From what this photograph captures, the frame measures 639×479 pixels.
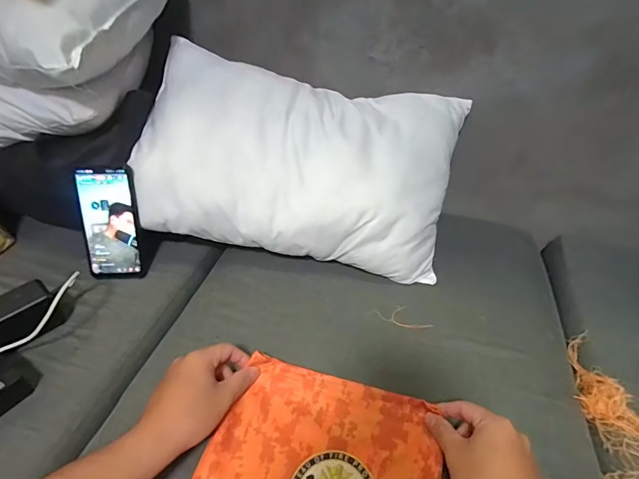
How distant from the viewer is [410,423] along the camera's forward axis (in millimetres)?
427

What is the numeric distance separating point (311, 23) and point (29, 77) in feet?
1.348

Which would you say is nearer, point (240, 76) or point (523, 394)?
point (523, 394)

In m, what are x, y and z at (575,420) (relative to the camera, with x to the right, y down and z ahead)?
(0.295, 0.208, 0.449)

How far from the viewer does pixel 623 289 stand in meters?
0.618

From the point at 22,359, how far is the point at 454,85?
2.364ft

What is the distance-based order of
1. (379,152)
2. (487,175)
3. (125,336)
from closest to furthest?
(125,336), (379,152), (487,175)

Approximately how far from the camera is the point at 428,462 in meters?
0.392

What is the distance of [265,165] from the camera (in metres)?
0.556

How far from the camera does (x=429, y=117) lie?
1.967 ft

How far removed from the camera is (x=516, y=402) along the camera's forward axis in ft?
1.484

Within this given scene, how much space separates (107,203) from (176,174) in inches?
4.55

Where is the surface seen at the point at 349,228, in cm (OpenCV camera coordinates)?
(4.4, -1.6, 56.2)

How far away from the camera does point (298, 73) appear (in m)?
0.668

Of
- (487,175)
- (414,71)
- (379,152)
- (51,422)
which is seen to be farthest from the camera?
(487,175)

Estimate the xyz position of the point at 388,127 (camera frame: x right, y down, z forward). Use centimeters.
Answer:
(10.4, -16.8, 58.6)

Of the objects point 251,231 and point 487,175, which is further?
point 487,175

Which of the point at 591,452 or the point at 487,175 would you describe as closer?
the point at 591,452

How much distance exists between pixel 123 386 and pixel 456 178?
2.028ft

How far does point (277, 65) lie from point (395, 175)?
0.291m

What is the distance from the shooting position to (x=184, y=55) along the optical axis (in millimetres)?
629

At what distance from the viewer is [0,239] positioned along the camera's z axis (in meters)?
0.626

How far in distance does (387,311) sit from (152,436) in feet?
1.085
